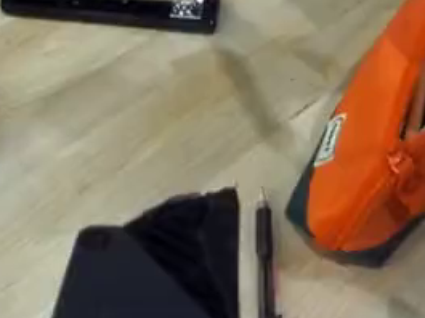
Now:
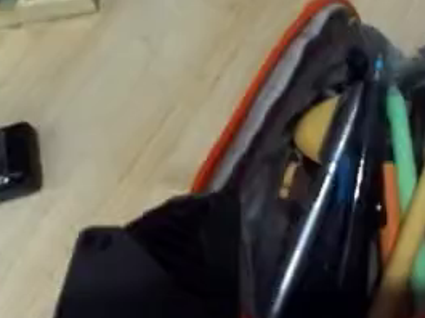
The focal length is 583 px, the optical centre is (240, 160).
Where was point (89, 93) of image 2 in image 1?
out of view
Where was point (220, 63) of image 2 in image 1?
[350, 3]
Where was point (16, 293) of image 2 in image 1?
[182, 84]
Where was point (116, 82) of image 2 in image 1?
out of view
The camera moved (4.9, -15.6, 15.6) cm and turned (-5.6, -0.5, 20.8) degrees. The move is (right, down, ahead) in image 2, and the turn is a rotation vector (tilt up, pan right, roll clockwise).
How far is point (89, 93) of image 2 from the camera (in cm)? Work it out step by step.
In image 1: out of view, so can't triangulate
Depth by eye ≈ 34.8 cm
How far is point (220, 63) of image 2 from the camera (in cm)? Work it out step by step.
In image 1: (350, 3)
Lens distortion: small
With the camera's turn undone = (350, 3) rotated by (5.6, 0.5, -20.8) degrees = (283, -90)
Disparity in y = -90 - 63 = -153 px
Pixels from centre = -90 - 160 = -250 px
Depth = (focal length × move down - pixels from centre × move ahead) / disparity = (583 × (-15.6) - (-250) × 15.6) / (-153) = (-9094.8 - (-3900)) / (-153) = -5194.8 / (-153) = 34.0 cm
